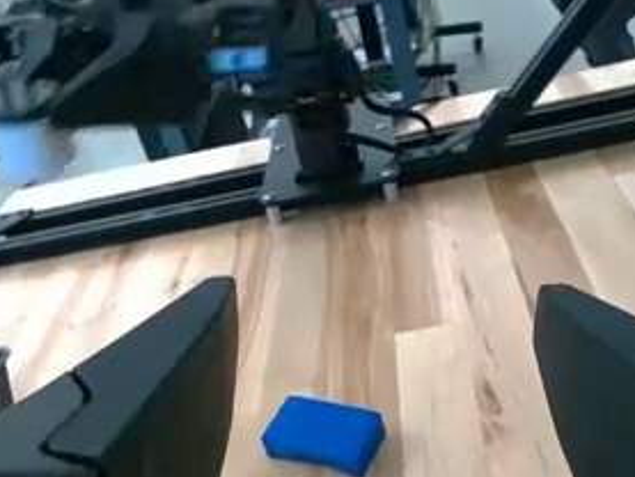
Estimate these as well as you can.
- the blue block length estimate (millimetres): 63
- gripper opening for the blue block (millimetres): 35
